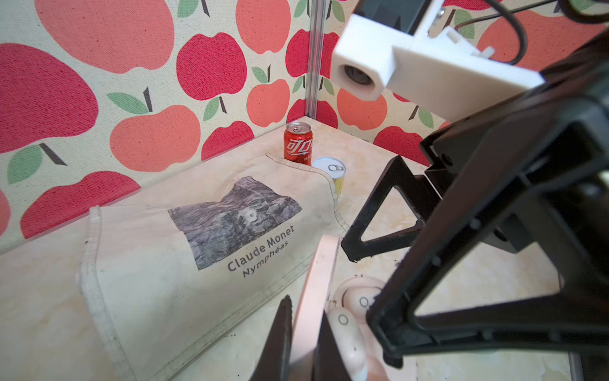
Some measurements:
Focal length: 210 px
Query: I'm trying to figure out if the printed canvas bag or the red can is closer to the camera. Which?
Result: Closer: the printed canvas bag
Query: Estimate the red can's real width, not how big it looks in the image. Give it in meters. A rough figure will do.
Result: About 0.06 meters across.
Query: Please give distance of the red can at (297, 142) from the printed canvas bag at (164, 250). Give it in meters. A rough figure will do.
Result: About 0.30 meters apart.
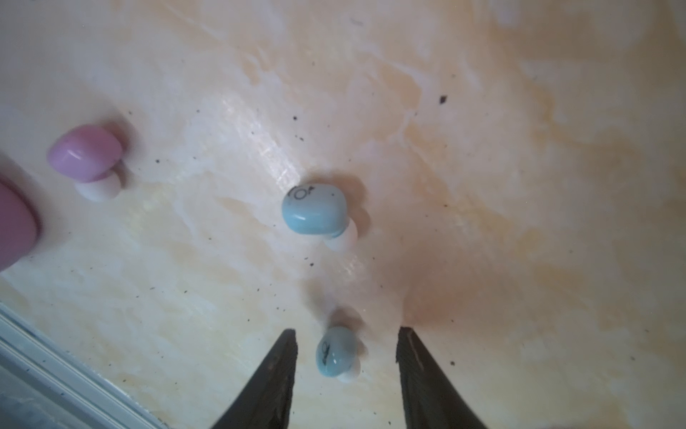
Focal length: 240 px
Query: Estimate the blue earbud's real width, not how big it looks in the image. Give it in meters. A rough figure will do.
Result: About 0.02 meters across.
